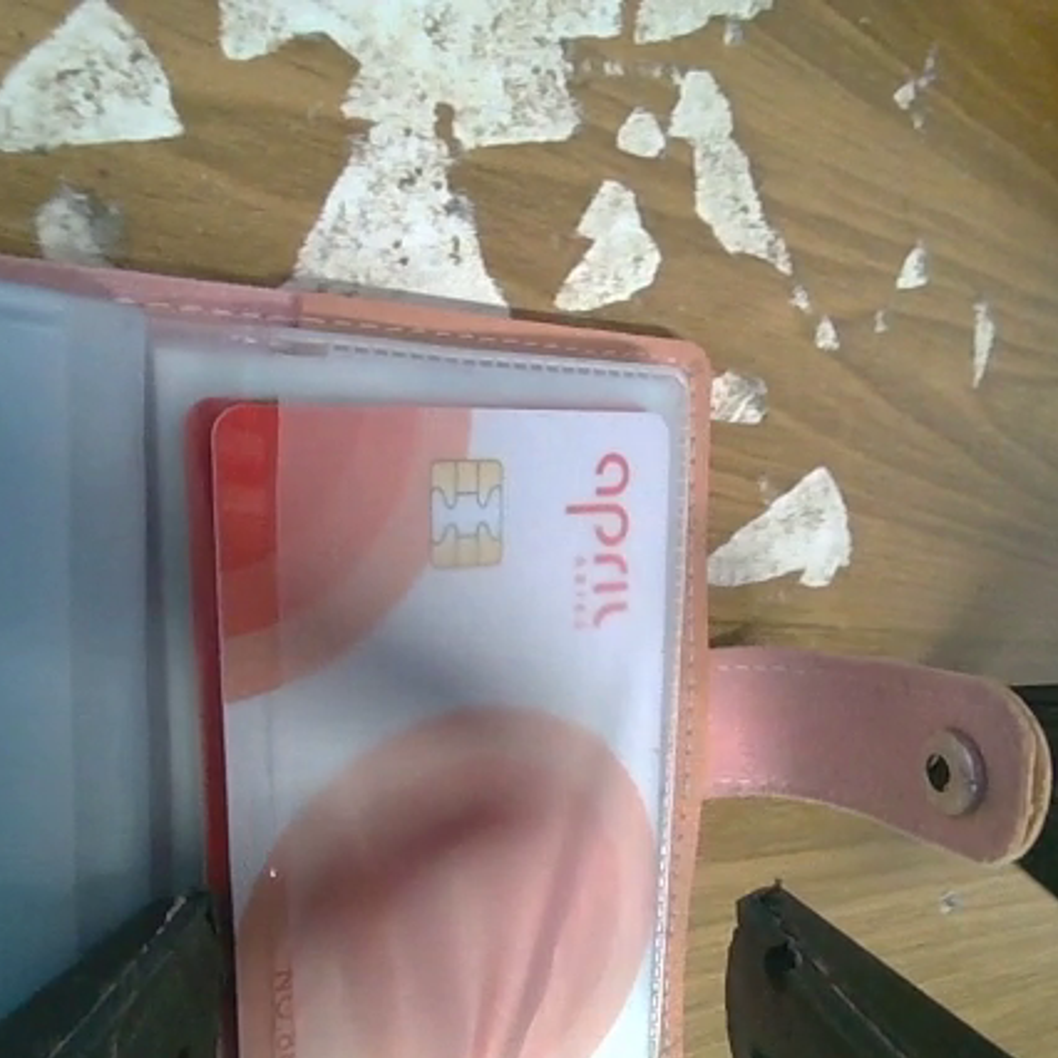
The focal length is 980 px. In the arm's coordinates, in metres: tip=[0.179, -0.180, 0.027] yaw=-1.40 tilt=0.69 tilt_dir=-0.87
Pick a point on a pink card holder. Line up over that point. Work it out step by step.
Pink card holder: pixel (453, 726)
Spot straight below the gripper: (422, 924)
Error right in the picture: about 0.004 m
Error up in the picture: about 0.021 m
Picture right, in the arm's axes = (cos(yaw), sin(yaw)) = (cos(-1.40), sin(-1.40)) = (0.170, -0.985)
Picture up, in the arm's axes = (-sin(yaw), cos(yaw)) = (0.985, 0.170)
Move = error right * picture right + error up * picture up = 0.004 * (0.170, -0.985) + 0.021 * (0.985, 0.170) = (0.021, 0.000) m
Target = tip + move = (0.179, -0.180) + (0.021, 0.000) = (0.200, -0.180) m
Distance to move = sqrt(0.021^2 + 0.000^2) = 0.021 m
Already lined up (within 0.02 m)? 0.021 >= 0.02, so no
